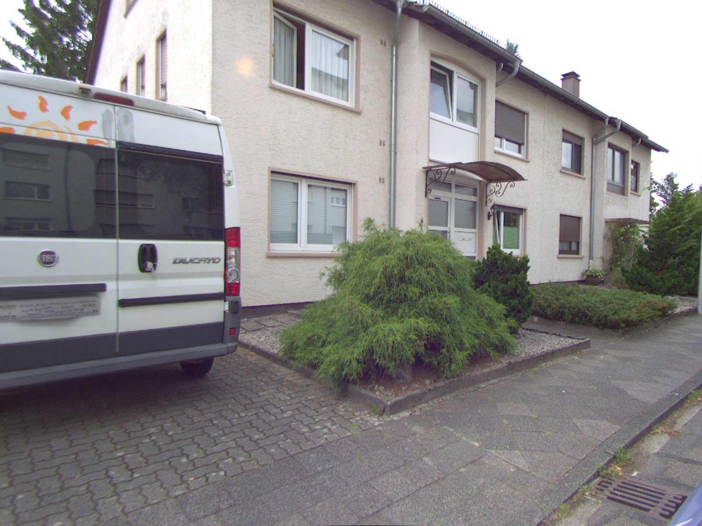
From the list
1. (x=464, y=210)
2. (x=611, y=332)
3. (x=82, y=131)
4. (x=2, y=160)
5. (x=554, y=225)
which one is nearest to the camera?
(x=2, y=160)

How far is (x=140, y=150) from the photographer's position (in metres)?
3.51

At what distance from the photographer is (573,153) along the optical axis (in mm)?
14812

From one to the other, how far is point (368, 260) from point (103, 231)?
249cm

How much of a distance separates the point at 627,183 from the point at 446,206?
1168 cm

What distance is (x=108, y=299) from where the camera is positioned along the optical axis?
11.3 ft

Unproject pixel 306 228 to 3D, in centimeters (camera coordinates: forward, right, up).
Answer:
(806, -81, 62)

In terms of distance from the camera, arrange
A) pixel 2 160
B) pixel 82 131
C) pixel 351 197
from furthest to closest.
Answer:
pixel 351 197, pixel 82 131, pixel 2 160

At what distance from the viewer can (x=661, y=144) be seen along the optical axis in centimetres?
1883

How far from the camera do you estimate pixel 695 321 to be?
8938 mm

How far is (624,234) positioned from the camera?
600 inches

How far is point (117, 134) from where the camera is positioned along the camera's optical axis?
11.4 feet

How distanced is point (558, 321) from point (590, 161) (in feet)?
32.3

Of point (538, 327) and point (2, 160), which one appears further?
point (538, 327)

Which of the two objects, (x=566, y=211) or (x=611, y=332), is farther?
(x=566, y=211)

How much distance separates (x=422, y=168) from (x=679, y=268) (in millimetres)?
8194

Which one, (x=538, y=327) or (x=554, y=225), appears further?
(x=554, y=225)

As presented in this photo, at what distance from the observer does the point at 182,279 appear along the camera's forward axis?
378cm

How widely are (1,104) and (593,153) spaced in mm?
17072

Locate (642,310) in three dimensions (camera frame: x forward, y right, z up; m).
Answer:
(7.40, 5.12, -0.79)

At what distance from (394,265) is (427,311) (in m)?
0.55

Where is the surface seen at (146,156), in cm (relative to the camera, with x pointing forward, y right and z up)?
(355, -162, 82)

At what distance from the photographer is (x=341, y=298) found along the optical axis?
473 centimetres
